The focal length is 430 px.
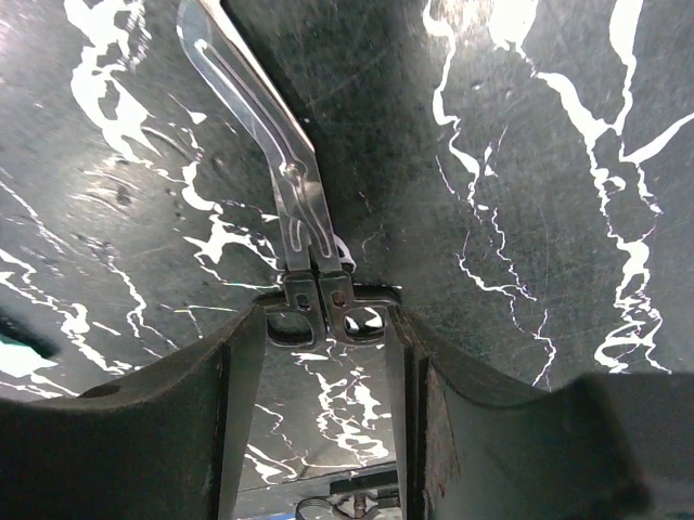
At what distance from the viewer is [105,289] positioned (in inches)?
6.51

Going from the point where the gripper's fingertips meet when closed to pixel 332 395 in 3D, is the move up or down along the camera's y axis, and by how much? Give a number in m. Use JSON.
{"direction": "down", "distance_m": 0.053}

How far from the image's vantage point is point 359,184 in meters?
0.134

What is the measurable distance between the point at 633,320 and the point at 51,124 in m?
0.228

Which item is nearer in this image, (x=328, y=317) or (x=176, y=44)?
(x=176, y=44)

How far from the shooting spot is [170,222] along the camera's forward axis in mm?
143

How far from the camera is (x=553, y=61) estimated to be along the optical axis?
10.9 cm

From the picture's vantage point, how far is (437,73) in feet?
0.363

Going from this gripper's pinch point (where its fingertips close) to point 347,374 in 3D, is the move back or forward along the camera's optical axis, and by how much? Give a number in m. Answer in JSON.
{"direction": "forward", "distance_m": 0.061}

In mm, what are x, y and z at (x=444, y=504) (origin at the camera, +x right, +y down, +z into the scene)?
(17, 44, 77)

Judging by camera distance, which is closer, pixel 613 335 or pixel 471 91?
pixel 471 91

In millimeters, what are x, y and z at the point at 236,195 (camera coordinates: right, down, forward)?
(-35, -22, 136)

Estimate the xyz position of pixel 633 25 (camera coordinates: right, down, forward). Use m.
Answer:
(0.070, -0.058, 0.103)

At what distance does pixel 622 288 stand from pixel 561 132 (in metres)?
0.083

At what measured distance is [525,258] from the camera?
158 millimetres

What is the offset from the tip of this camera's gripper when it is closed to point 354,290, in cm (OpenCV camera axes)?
(1.0, -0.6, 1.7)

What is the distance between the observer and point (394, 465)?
0.982 feet

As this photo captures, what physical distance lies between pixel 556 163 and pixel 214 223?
4.38 inches

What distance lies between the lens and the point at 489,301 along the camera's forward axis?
17.4 cm

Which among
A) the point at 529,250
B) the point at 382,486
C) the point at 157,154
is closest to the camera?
the point at 157,154

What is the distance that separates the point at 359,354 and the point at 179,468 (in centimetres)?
13.6

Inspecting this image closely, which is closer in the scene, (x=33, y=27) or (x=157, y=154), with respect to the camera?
(x=33, y=27)

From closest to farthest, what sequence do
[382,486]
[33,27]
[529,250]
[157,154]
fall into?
[33,27], [157,154], [529,250], [382,486]

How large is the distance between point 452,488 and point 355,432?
0.198 meters

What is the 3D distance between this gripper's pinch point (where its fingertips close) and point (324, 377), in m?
0.075

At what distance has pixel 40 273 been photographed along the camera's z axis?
0.521ft
